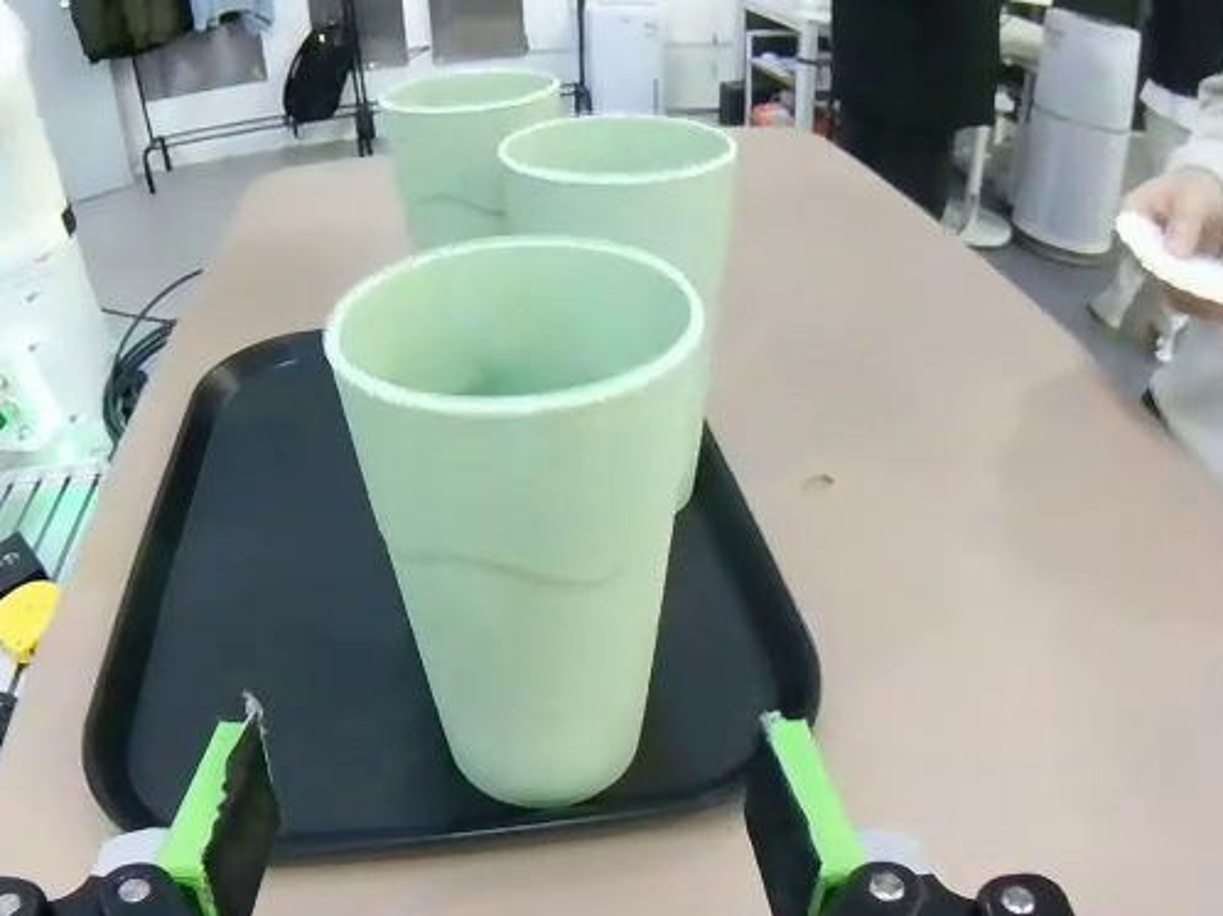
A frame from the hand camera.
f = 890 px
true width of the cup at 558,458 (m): 0.072
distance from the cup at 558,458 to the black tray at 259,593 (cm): 22.0
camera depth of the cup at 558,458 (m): 0.177
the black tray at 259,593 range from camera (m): 0.361
